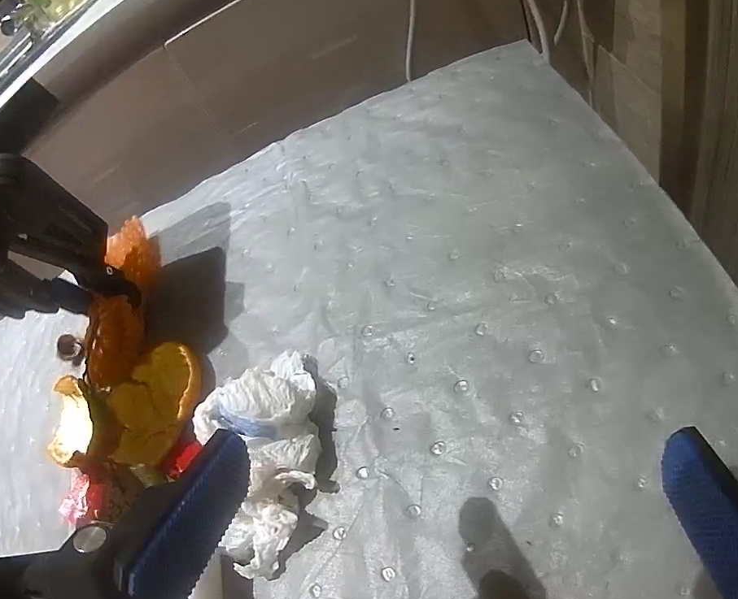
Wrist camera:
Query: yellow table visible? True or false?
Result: False
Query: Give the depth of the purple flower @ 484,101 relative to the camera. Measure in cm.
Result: I can't find the purple flower in this picture.
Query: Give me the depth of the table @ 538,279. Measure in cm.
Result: 21.8 cm
